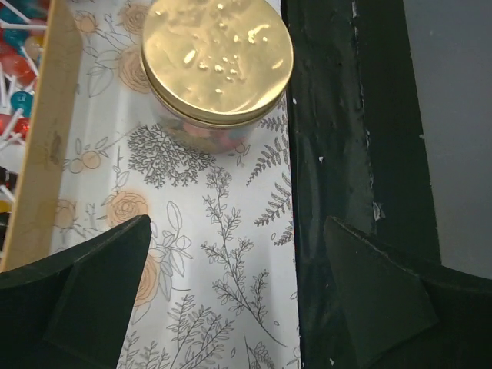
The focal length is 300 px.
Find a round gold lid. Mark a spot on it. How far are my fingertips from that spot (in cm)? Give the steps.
Where the fingertips would meet: pixel (237, 223), depth ≈ 14.9 cm
Round gold lid: pixel (217, 58), depth ≈ 15.9 cm
Ahead = object depth - fingertip depth = 15.9 - 14.9 = 1.0 cm
Right of the fingertips ≈ -1.1 cm
Down from the fingertips ≈ -8.6 cm
Straight-line distance = √(ahead² + right² + down²) = √(1.0² + (-1.1)² + (-8.6)²) = 8.7 cm
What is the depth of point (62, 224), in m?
0.189
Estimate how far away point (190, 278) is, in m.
0.197
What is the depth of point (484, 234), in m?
0.249
